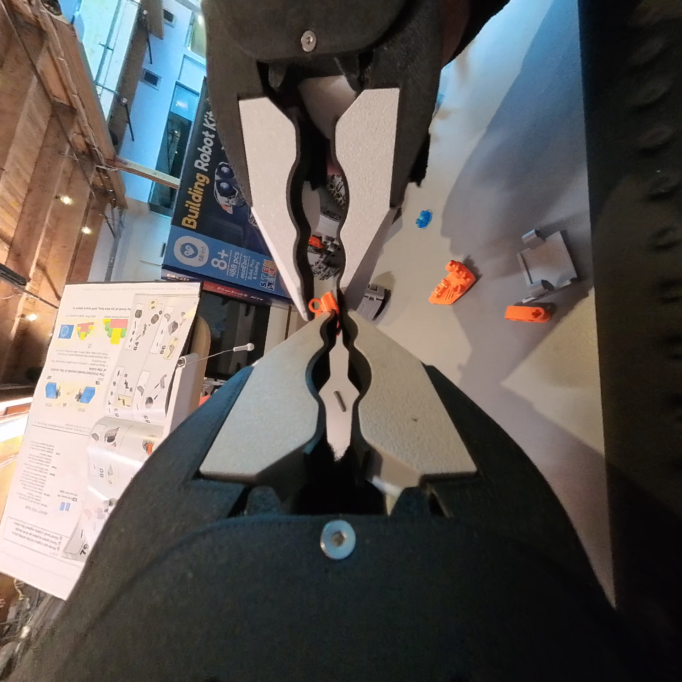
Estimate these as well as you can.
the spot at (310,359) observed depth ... 9.8 cm.
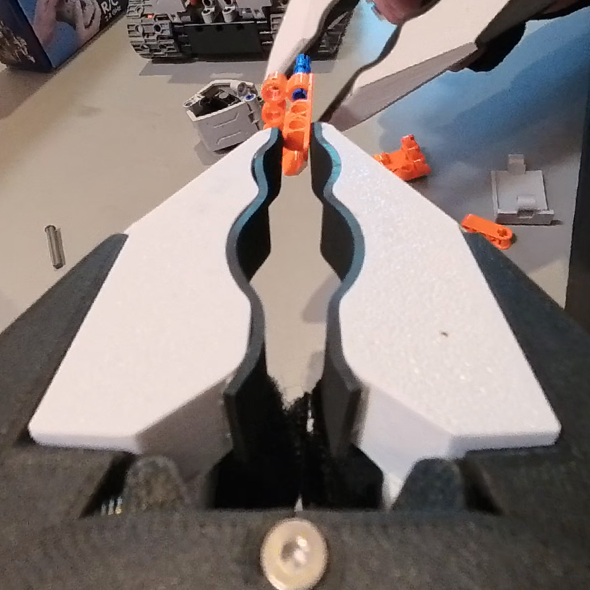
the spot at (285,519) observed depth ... 5.9 cm.
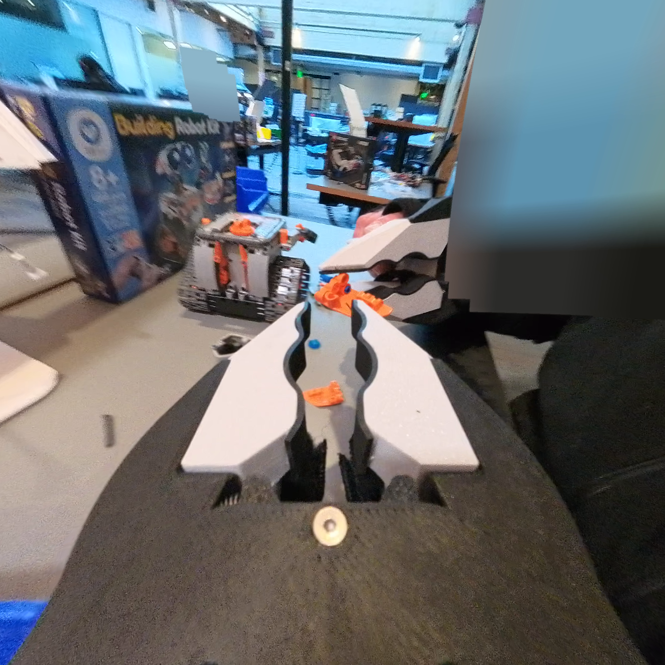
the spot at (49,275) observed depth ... 41.7 cm.
